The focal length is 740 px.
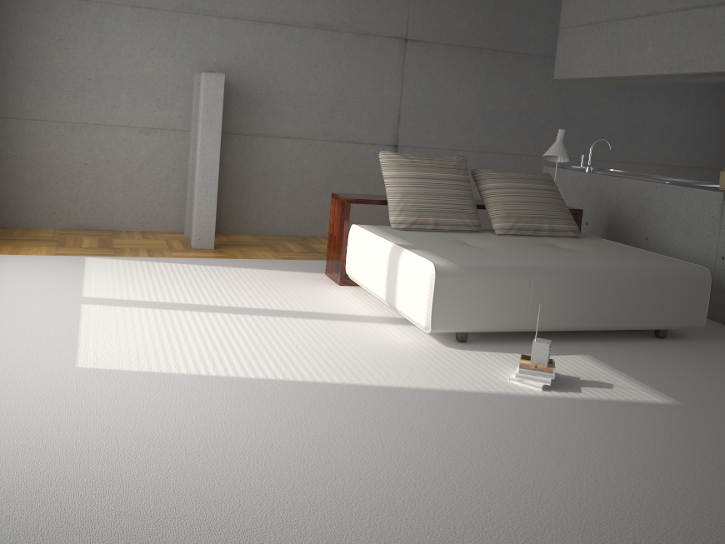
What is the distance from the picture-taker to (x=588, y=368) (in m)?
4.47

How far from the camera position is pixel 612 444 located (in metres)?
3.41

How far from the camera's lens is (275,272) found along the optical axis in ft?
20.7

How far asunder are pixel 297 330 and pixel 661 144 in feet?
22.9

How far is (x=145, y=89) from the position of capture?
24.3 feet

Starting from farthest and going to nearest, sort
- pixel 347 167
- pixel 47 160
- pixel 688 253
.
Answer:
pixel 347 167, pixel 47 160, pixel 688 253

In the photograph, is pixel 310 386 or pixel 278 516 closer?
pixel 278 516

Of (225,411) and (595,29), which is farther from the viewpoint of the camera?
(595,29)

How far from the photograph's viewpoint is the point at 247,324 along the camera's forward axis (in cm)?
471

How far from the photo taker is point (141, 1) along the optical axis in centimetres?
720

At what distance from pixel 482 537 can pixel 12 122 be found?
6.37 meters

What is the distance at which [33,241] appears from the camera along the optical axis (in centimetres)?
669

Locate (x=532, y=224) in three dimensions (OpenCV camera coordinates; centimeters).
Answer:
(138, -39, 601)

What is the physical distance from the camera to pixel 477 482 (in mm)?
2928

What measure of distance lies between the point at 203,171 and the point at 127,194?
1.21 m

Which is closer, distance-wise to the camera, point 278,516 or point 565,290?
point 278,516

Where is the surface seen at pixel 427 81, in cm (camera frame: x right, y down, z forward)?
(75, -222, 843)

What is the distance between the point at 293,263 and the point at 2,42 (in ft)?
11.7

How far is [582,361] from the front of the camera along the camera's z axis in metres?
4.59

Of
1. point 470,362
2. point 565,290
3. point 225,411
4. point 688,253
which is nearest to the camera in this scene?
point 225,411

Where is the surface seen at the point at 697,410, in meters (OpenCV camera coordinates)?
(1.72, 0.71, 3.95)

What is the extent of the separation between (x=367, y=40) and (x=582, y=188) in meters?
2.85

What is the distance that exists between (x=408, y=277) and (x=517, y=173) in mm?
2020
